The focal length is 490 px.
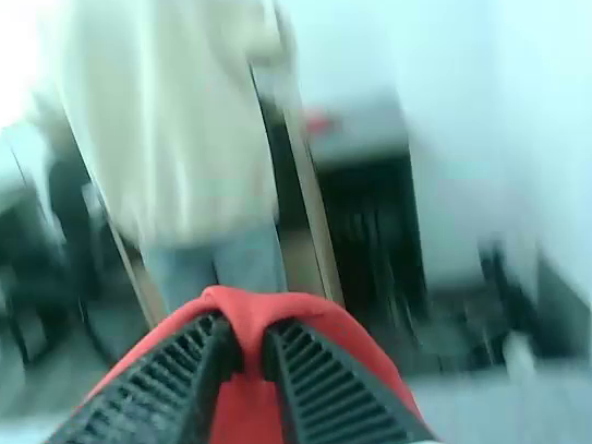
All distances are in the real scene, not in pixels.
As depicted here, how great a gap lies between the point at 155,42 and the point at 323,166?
902mm

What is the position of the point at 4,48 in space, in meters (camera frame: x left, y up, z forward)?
(1.365, 0.813, 2.279)

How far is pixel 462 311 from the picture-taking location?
68.82 inches

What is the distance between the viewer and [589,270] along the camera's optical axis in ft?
3.793

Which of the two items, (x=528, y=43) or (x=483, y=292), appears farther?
(x=483, y=292)

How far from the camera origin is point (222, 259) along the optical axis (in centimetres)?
109.2

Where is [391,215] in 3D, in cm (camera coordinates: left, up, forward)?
(-34.5, 2.3, 180.1)

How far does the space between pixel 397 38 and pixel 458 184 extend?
53.0 cm

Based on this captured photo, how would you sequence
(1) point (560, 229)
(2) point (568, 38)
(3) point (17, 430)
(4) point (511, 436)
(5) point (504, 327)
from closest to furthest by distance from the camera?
(4) point (511, 436)
(3) point (17, 430)
(2) point (568, 38)
(1) point (560, 229)
(5) point (504, 327)

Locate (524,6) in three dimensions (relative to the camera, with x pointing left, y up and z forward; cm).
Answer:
(-56.4, 53.3, 125.5)

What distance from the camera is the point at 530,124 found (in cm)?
135.6

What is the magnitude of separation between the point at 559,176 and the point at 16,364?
2.248 metres

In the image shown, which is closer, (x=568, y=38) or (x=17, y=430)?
(x=17, y=430)

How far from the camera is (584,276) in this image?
46.64 inches

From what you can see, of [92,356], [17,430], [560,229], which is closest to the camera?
[17,430]

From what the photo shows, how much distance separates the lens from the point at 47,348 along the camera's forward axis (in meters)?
2.240

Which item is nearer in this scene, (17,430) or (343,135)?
(17,430)

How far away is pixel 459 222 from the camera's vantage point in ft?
5.870

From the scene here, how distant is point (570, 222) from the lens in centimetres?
121.5

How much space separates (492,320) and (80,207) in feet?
5.651

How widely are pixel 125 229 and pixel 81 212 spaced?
1276 mm

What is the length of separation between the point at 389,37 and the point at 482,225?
0.715 meters

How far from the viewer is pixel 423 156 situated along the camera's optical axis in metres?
1.731
